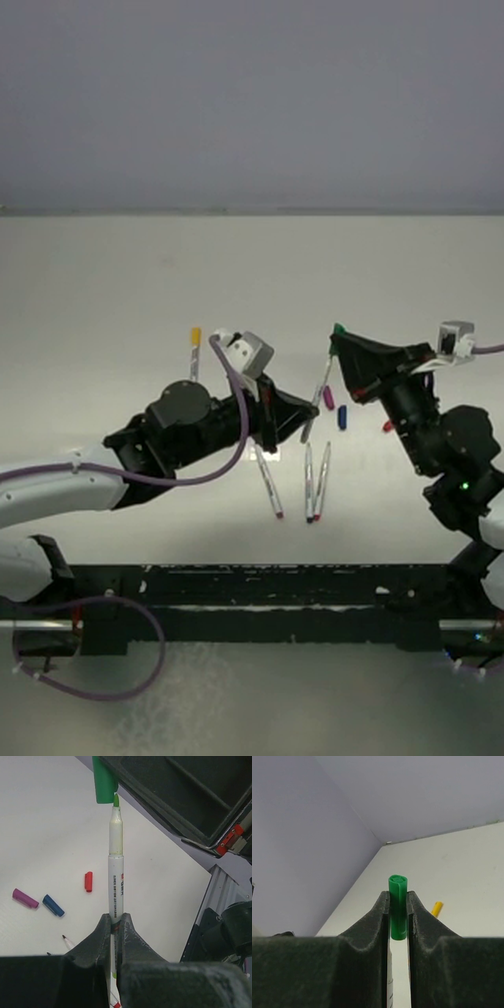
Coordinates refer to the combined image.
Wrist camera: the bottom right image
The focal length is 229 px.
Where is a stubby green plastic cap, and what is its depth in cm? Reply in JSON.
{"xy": [398, 883], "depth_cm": 13.7}
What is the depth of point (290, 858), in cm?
74.7
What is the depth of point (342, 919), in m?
0.74
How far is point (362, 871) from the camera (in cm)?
94.2
